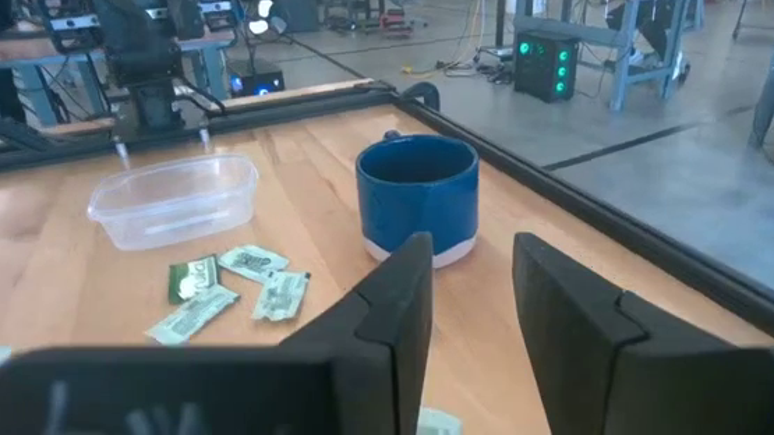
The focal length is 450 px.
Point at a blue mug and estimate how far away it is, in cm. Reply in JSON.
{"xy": [414, 169], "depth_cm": 41.9}
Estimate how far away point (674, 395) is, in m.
0.049
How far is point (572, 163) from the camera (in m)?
2.407
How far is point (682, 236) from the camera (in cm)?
177.8
